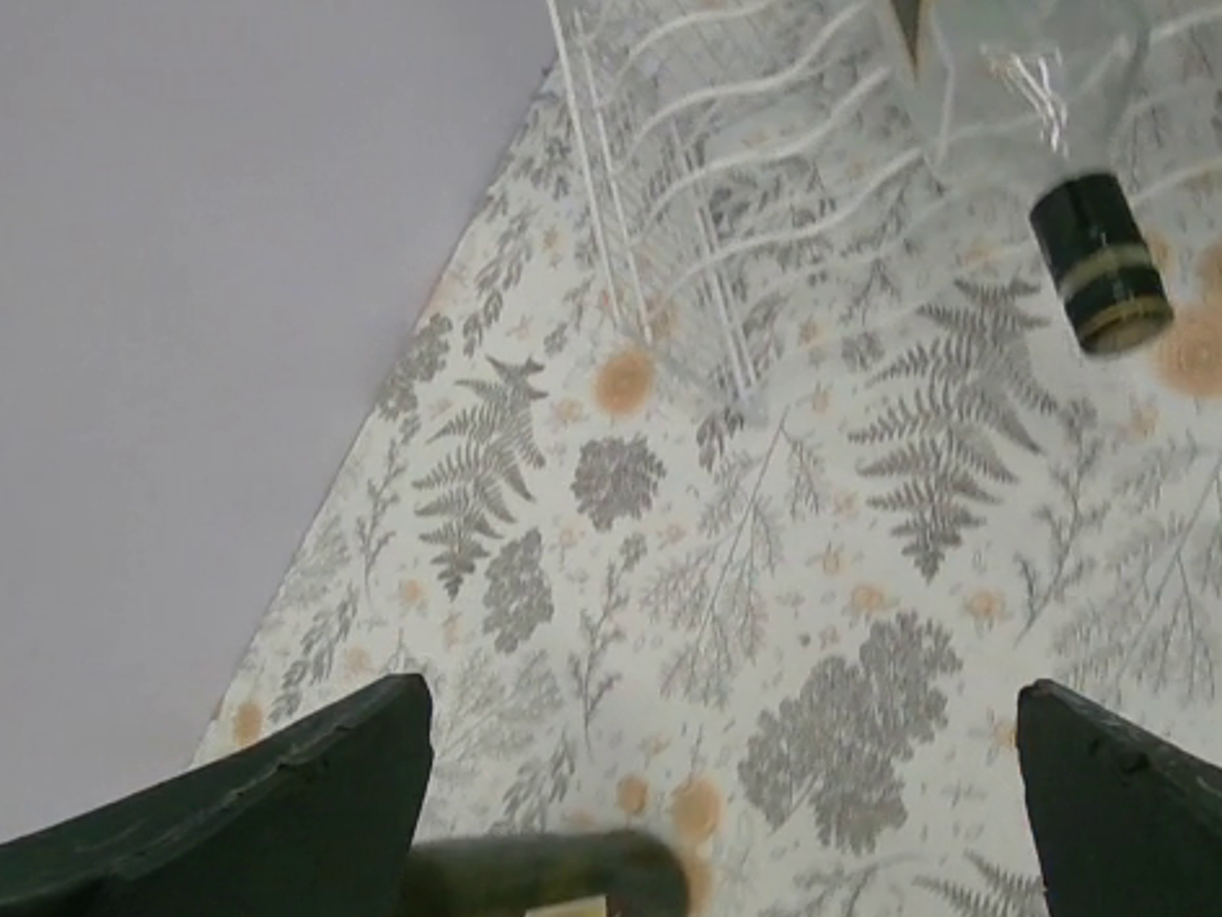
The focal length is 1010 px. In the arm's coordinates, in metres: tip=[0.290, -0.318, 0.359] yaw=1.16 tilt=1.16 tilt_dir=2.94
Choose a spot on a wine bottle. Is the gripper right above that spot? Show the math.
Wine bottle: pixel (1013, 29)
Where the gripper would land: (1053, 779)
Error right in the picture ≈ 0.031 m (measured parallel to the ground, though from here the point appears left of the landing spot)
Error up in the picture ≈ 0.220 m
Picture right, in the arm's axes = (cos(yaw), sin(yaw)) = (cos(1.16), sin(1.16)) = (0.399, 0.917)
Picture up, in the arm's axes = (-sin(yaw), cos(yaw)) = (-0.917, 0.399)
Move = error right × picture right + error up × picture up = 0.031 × (0.399, 0.917) + 0.220 × (-0.917, 0.399) = (-0.189, 0.116) m
New position = tip + move = (0.290, -0.318) + (-0.189, 0.116) = (0.101, -0.202) m
Distance to move = √((-0.189)² + 0.116²) = 0.222 m
Lined up (within 0.02 m)? 0.222 ≥ 0.02, so no
